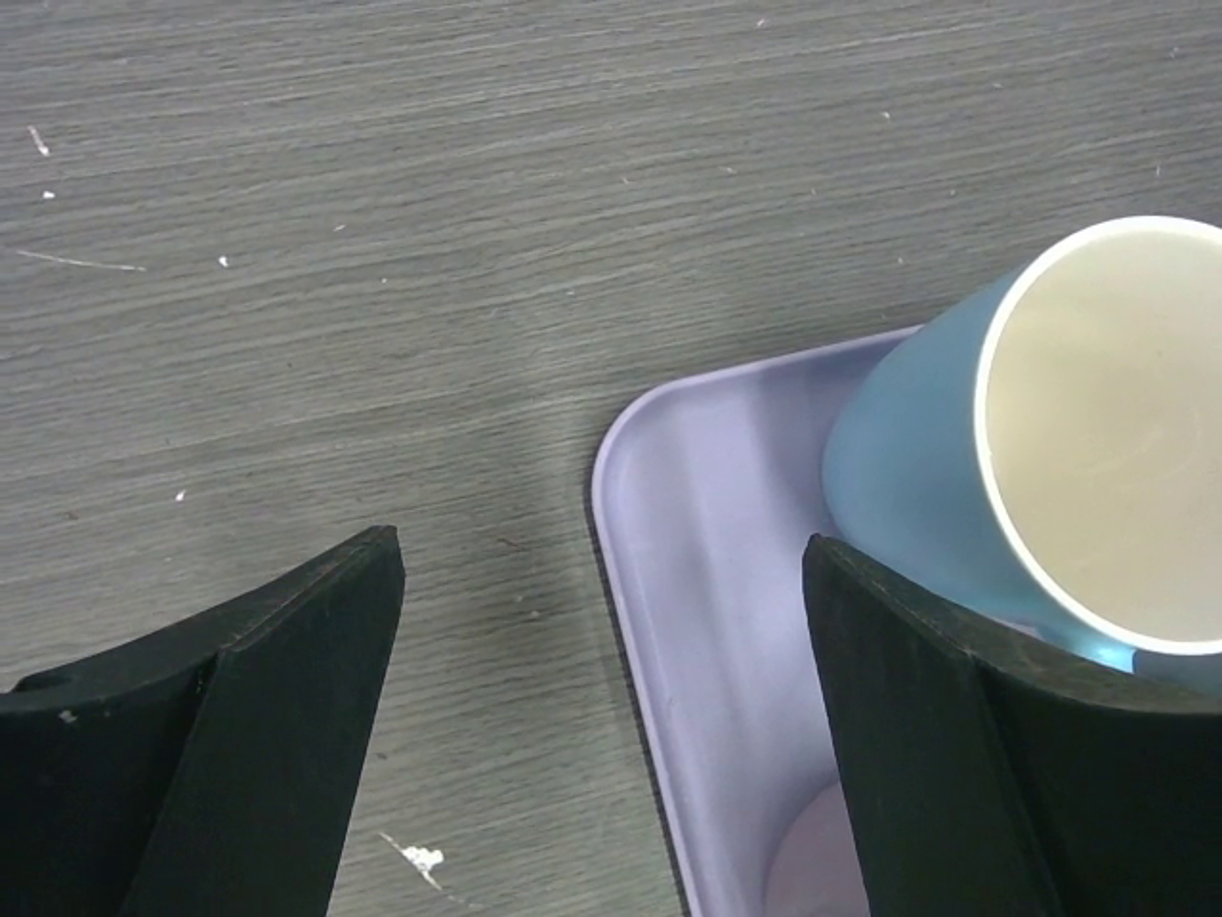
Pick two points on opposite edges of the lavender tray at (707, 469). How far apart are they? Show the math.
True size ≈ 15.3 cm
Edges: (679, 865), (757, 363)
Size in the image = sqrt((757 - 679)^2 + (865 - 363)^2) = 508 px
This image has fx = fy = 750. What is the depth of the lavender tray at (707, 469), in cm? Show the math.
Distance from the camera = focal length * true size / size in the image = 750 * 15.3 / 508 = 22.6 cm
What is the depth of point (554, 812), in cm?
21.8
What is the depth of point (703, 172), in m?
0.248
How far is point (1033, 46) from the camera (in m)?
0.267
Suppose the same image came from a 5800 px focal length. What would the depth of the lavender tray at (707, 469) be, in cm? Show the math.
Distance from the camera = focal length * true size / size in the image = 5800 * 15.3 / 508 = 174.7 cm
